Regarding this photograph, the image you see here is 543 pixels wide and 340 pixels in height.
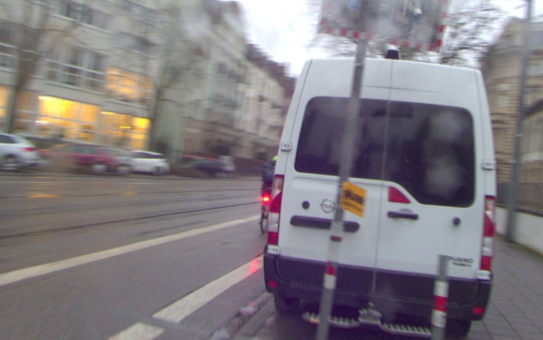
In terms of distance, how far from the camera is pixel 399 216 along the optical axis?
4293 mm

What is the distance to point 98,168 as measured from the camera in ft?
88.1

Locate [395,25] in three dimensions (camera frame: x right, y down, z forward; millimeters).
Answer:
(864, -969, 3455)

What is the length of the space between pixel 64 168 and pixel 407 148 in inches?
893

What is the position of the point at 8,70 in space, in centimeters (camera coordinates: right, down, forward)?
(-1625, -595, 3262)

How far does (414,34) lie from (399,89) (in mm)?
960

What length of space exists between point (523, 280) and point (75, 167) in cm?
2091

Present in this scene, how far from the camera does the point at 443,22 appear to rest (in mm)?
3427

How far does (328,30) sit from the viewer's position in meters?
3.38

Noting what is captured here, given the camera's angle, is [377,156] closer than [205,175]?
Yes

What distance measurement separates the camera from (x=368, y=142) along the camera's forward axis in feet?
14.1

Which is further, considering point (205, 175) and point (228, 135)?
point (228, 135)

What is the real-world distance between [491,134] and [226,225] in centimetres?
807

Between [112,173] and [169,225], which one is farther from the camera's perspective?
[112,173]

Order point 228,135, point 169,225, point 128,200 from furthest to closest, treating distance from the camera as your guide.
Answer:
point 228,135 → point 128,200 → point 169,225

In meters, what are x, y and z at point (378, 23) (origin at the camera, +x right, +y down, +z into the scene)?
(0.75, -0.98, 3.46)

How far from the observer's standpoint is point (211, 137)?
58.6 m

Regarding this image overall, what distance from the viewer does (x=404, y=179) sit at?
427 cm

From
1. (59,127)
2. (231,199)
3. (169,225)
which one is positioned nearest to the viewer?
(169,225)

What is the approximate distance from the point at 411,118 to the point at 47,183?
50.1 feet

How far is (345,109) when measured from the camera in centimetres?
410

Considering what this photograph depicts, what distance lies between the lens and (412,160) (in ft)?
13.8

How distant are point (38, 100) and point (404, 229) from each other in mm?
34404
